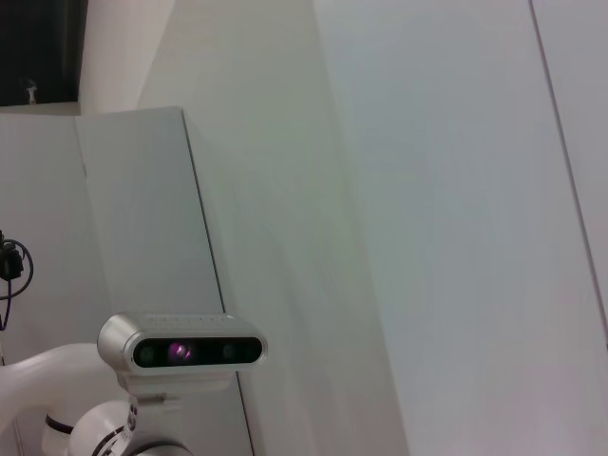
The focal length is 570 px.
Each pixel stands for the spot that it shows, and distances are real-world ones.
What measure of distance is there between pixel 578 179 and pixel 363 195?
1.123 feet

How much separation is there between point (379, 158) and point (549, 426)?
1.216 feet

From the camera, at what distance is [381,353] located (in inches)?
41.70

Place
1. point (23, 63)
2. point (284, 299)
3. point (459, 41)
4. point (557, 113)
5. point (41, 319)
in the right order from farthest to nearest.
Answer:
point (23, 63) > point (41, 319) > point (284, 299) > point (459, 41) > point (557, 113)

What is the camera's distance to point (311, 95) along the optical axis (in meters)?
1.147

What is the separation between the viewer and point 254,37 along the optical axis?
4.403 feet

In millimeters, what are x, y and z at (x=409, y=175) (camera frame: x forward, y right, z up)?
(708, 123, 67)

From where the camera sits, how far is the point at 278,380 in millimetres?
1516

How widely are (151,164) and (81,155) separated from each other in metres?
0.206

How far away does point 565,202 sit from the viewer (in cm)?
51.8

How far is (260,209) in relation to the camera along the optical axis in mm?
1460

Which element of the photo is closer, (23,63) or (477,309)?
(477,309)

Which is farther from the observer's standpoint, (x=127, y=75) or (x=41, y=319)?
(x=127, y=75)

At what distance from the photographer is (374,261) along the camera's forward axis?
2.666 feet

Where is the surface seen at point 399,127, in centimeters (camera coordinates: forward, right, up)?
(71.0, 11.0, 12.6)

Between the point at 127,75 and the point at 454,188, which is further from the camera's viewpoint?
the point at 127,75

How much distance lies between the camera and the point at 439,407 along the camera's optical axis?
736mm

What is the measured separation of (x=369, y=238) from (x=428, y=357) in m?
0.182

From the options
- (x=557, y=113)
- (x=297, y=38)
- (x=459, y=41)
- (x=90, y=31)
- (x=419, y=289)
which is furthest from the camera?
(x=90, y=31)

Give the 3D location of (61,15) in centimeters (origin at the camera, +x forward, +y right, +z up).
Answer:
(369.5, -158.4, 136.4)

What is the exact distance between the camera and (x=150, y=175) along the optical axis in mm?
1824

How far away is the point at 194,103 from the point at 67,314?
73.8cm

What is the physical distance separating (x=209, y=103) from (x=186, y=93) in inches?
8.57
